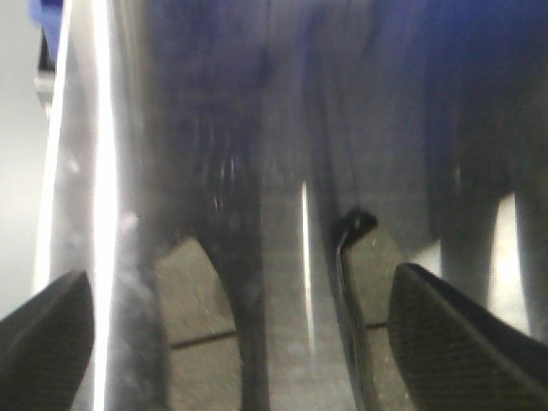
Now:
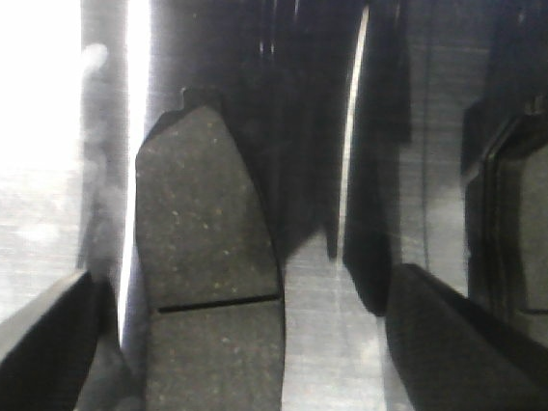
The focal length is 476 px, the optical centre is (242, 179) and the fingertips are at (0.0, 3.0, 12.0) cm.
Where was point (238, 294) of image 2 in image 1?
[215, 334]
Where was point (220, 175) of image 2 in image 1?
[201, 272]
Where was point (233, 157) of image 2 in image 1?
[207, 263]
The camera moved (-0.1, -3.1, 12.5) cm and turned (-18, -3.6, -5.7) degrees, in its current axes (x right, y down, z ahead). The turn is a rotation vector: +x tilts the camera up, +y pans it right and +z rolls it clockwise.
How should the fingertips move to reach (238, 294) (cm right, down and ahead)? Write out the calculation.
In image 1: (215, 334)
Lens distortion: small
Corrected for the turn = (215, 334) rotated by (18, 3.6, 5.7) degrees = (238, 178)
Disparity in y = 178 − 294 = -116 px
Pixels from centre = 178 − 179 = -1 px
Depth = (focal length × move down − pixels from centre × move ahead) ÷ disparity = (476 × (-3.1) − (-1) × 12.5) ÷ (-116) = (-1475.6 − (-12.5)) ÷ (-116) = -1463.1 ÷ (-116) = 12.6 cm
Right of the camera = (x − centre x) × depth ÷ focal length = (238 − 242) × 12.6 ÷ 476 = -0.1 cm
Down from the camera = (y − centre y) × depth ÷ focal length = (294 − 179) × 12.6 ÷ 476 = 3.0 cm
Offset = (right, down, depth) − fingertips = (-0.1, 3.0, 12.6) − (0.0, 3.0, 12.0) = (-0.1, 0.0, 0.6) cm
Would the fingertips close on that exact spot? maybe
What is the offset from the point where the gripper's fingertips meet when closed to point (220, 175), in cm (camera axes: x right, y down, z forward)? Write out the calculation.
In image 1: (201, 272)
Lens distortion: small
Corrected for the turn = (201, 272) rotated by (18, 3.6, 5.7) degrees = (230, 118)
Disparity in y = 118 − 175 = -57 px
Pixels from centre = 118 − 179 = -61 px
Depth = (focal length × move down − pixels from centre × move ahead) ÷ disparity = (476 × (-3.1) − (-61) × 12.5) ÷ (-57) = (-1475.6 − (-762.5)) ÷ (-57) = -713.1 ÷ (-57) = 12.5 cm
Right of the camera = (x − centre x) × depth ÷ focal length = (220 − 242) × 12.5 ÷ 476 = -0.6 cm
Down from the camera = (y − centre y) × depth ÷ focal length = (175 − 179) × 12.5 ÷ 476 = -0.1 cm
Offset = (right, down, depth) − fingertips = (-0.6, -0.1, 12.5) − (0.0, 3.0, 12.0) = (-0.6, -3.1, 0.5) cm
Would the fingertips close on that exact spot? no
